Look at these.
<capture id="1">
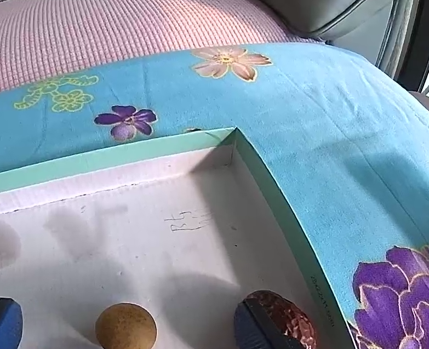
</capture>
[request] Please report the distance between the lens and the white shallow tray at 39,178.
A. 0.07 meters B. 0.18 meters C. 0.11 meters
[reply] B. 0.18 meters
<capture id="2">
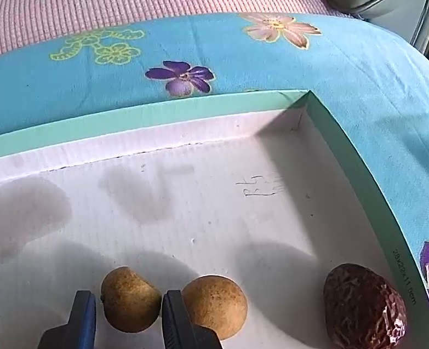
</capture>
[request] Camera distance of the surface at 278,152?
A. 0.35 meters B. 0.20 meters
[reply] B. 0.20 meters
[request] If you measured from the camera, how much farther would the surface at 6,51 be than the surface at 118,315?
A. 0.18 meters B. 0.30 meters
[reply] A. 0.18 meters
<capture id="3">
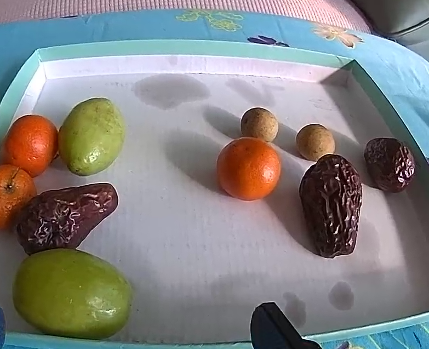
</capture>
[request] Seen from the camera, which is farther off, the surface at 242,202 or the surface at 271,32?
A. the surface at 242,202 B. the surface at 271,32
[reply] B. the surface at 271,32
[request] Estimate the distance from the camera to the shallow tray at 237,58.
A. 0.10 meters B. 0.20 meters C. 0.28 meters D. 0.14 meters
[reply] C. 0.28 meters
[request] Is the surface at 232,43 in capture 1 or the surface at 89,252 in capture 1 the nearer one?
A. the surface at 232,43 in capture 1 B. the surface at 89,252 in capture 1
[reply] B. the surface at 89,252 in capture 1
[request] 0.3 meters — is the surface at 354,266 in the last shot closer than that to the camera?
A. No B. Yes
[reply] B. Yes
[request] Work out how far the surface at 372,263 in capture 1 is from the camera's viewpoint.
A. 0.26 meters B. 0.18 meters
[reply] B. 0.18 meters
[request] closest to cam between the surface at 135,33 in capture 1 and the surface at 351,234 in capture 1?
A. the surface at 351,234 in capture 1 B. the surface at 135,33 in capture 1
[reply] A. the surface at 351,234 in capture 1
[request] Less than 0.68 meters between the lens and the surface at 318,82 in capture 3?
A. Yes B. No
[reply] A. Yes
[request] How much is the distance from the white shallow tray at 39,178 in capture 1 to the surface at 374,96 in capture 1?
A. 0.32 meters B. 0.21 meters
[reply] A. 0.32 meters
